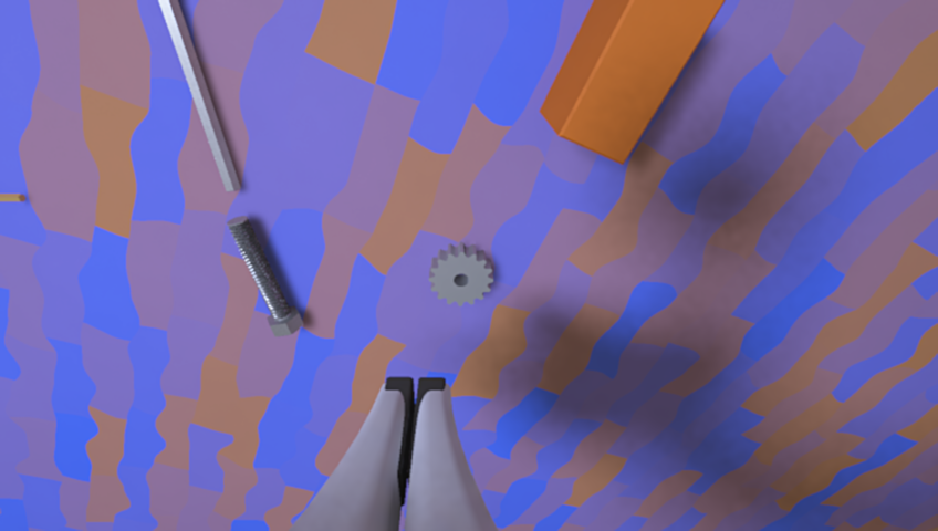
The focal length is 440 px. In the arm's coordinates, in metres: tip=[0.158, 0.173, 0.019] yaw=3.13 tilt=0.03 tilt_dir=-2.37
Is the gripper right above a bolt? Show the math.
Bolt: pixel (264, 279)
Spot straight below the gripper: (431, 228)
Error right in the image: about -0.068 m
Error up in the image: about -0.019 m
Image right, in the arm's axes = (cos(yaw), sin(yaw)) = (cos(3.13), sin(3.13)) = (-1.000, 0.012)
Image up, in the arm's axes = (-sin(yaw), cos(yaw)) = (-0.012, -1.000)
Move = error right * image right + error up * image up = -0.068 * (-1.000, 0.012) + (-0.019) * (-0.012, -1.000) = (0.068, 0.018) m
Target = tip + move = (0.158, 0.173) + (0.068, 0.018) = (0.226, 0.191) m
Length of the move = sqrt(0.068^2 + 0.018^2) = 0.070 m
Lined up (within 0.02 m)? 0.070 >= 0.02, so no
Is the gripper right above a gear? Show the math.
Gear: pixel (460, 283)
Spot straight below the gripper: (431, 228)
Error right in the image: about 0.011 m
Error up in the image: about -0.023 m
Image right, in the arm's axes = (cos(yaw), sin(yaw)) = (cos(3.13), sin(3.13)) = (-1.000, 0.012)
Image up, in the arm's axes = (-sin(yaw), cos(yaw)) = (-0.012, -1.000)
Move = error right * image right + error up * image up = 0.011 * (-1.000, 0.012) + (-0.023) * (-0.012, -1.000) = (-0.011, 0.023) m
Target = tip + move = (0.158, 0.173) + (-0.011, 0.023) = (0.147, 0.196) m
Length of the move = sqrt((-0.011)^2 + 0.023^2) = 0.025 m
Lined up (within 0.02 m)? 0.025 >= 0.02, so no
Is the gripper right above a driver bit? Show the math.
Driver bit: pixel (199, 91)
Spot straight below the gripper: (431, 228)
Error right in the image: about -0.075 m
Error up in the image: about 0.052 m
Image right, in the arm's axes = (cos(yaw), sin(yaw)) = (cos(3.13), sin(3.13)) = (-1.000, 0.012)
Image up, in the arm's axes = (-sin(yaw), cos(yaw)) = (-0.012, -1.000)
Move = error right * image right + error up * image up = -0.075 * (-1.000, 0.012) + 0.052 * (-0.012, -1.000) = (0.074, -0.053) m
Target = tip + move = (0.158, 0.173) + (0.074, -0.053) = (0.232, 0.120) m
Length of the move = sqrt(0.074^2 + (-0.053)^2) = 0.091 m
Lined up (within 0.02 m)? 0.091 >= 0.02, so no
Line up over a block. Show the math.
Block: pixel (623, 70)
Spot straight below the gripper: (431, 228)
Error right in the image: about 0.053 m
Error up in the image: about 0.064 m
Image right, in the arm's axes = (cos(yaw), sin(yaw)) = (cos(3.13), sin(3.13)) = (-1.000, 0.012)
Image up, in the arm's axes = (-sin(yaw), cos(yaw)) = (-0.012, -1.000)
Move = error right * image right + error up * image up = 0.053 * (-1.000, 0.012) + 0.064 * (-0.012, -1.000) = (-0.054, -0.063) m
Target = tip + move = (0.158, 0.173) + (-0.054, -0.063) = (0.104, 0.110) m
Length of the move = sqrt((-0.054)^2 + (-0.063)^2) = 0.083 m
Lined up already (within 0.02 m)? 0.083 >= 0.02, so no
